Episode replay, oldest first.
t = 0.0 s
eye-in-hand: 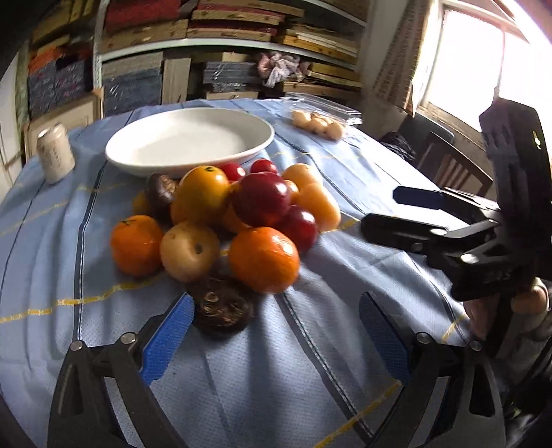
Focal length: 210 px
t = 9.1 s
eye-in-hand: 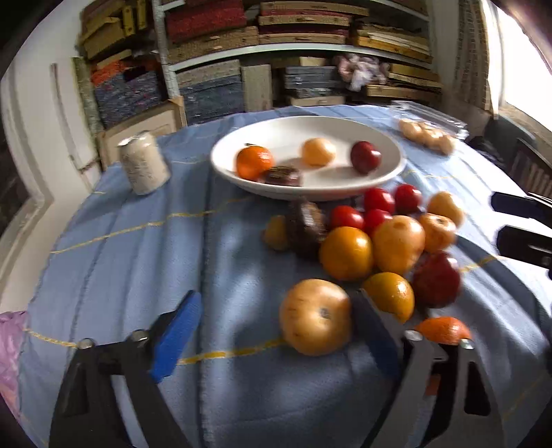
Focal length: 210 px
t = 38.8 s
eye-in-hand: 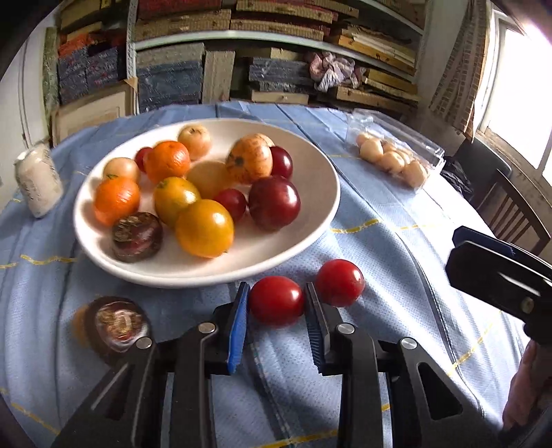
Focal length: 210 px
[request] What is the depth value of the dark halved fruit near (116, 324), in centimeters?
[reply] Around 7.9 cm
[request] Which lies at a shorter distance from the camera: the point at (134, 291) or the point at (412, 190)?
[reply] The point at (134, 291)
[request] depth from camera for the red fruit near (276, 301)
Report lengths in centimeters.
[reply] Around 10.7 cm
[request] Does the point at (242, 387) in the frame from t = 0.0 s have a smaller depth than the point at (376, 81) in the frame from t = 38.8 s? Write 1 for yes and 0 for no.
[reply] 1
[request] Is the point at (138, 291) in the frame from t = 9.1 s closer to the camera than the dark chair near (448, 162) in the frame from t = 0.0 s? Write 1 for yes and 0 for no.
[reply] 1
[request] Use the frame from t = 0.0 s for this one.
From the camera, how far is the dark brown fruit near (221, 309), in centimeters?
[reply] Around 11.2 cm
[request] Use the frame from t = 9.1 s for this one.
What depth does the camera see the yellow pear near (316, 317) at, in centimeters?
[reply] Around 10.2 cm
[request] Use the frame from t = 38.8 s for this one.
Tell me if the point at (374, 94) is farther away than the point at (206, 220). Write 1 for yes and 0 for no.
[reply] 1
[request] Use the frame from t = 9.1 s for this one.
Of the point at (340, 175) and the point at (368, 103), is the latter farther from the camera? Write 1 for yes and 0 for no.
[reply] 1
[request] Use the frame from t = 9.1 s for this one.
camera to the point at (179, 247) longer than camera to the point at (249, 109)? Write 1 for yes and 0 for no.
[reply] 0
